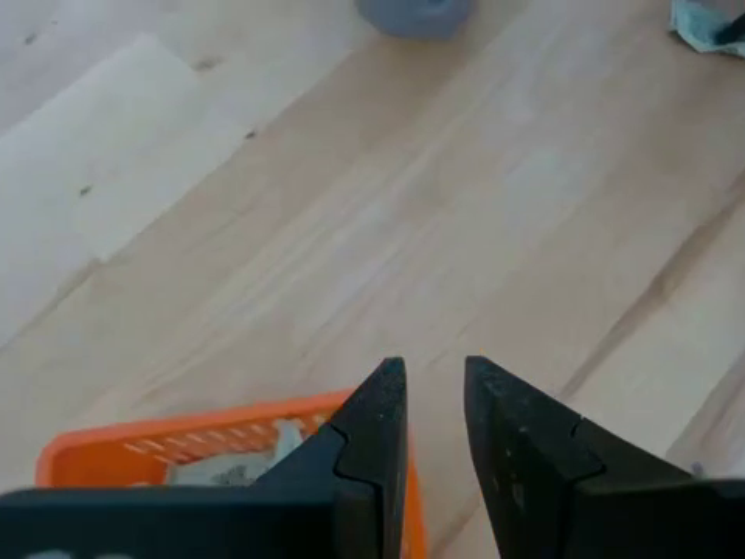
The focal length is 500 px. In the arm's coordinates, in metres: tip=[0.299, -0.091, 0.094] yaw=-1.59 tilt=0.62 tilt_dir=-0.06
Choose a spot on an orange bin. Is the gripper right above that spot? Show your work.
Orange bin: at (165, 455)
Where the gripper would land: (401, 397)
Gap right in the picture ≈ -0.089 m
Gap up in the picture ≈ -0.023 m
Picture right, in the arm's axes = (cos(yaw), sin(yaw)) = (cos(-1.59), sin(-1.59)) = (-0.019, -1.000)
Picture up, in the arm's axes = (-sin(yaw), cos(yaw)) = (1.000, -0.019)
Move = gap right · picture right + gap up · picture up = -0.089 · (-0.019, -1.000) + (-0.023) · (1.000, -0.019) = (-0.021, 0.089) m
New position = tip + move = (0.299, -0.091) + (-0.021, 0.089) = (0.278, -0.002) m
Length of the move = √((-0.021)² + 0.089²) = 0.091 m
Lined up (within 0.02 m)? 0.091 ≥ 0.02, so no
